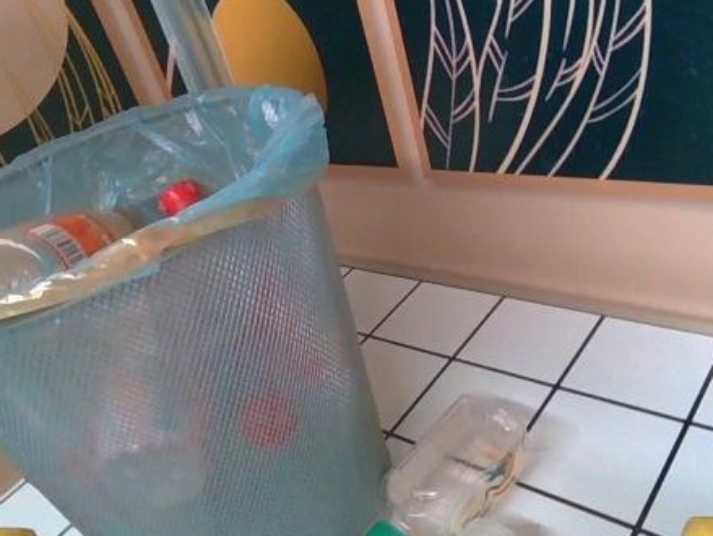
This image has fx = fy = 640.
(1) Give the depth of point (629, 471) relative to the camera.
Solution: 434 millimetres
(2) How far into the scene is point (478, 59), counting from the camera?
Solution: 569 millimetres
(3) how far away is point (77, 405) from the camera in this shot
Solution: 283 millimetres
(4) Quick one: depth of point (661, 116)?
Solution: 498 millimetres
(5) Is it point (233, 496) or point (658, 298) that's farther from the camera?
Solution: Point (658, 298)
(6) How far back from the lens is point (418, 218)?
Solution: 718 millimetres
